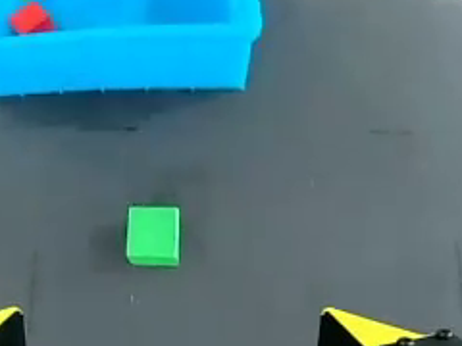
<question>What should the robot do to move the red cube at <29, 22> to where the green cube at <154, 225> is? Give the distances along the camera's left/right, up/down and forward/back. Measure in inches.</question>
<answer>right by 4.3 inches, then down by 6.0 inches, then back by 2.6 inches</answer>
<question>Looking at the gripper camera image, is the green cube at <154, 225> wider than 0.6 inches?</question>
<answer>yes</answer>
